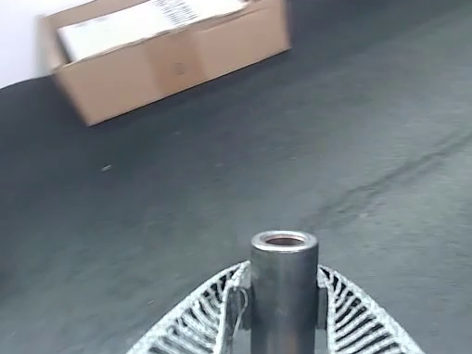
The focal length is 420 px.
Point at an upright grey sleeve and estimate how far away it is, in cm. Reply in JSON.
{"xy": [282, 294], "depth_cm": 11.5}
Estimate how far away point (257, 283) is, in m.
0.118
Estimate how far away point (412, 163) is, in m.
0.273
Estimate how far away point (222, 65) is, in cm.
35.8
